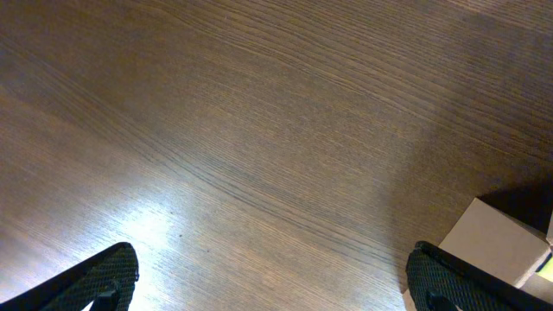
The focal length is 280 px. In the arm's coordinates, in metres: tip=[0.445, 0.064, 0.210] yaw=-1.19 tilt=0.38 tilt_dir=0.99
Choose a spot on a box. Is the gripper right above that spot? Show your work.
Box: pixel (490, 240)
Spot straight below the gripper: (321, 158)
Gap right in the picture ≈ 0.144 m
Gap up in the picture ≈ -0.053 m
Picture right, in the arm's axes = (cos(yaw), sin(yaw)) = (cos(-1.19), sin(-1.19)) = (0.372, -0.928)
Picture up, in the arm's axes = (-sin(yaw), cos(yaw)) = (0.928, 0.372)
Move = gap right * picture right + gap up * picture up = 0.144 * (0.372, -0.928) + (-0.053) * (0.928, 0.372) = (0.004, -0.153) m
Target = tip + move = (0.445, 0.064) + (0.004, -0.153) = (0.449, -0.089) m
Distance to move = sqrt(0.004^2 + (-0.153)^2) = 0.153 m
Lined up (within 0.02 m)? 0.153 >= 0.02, so no
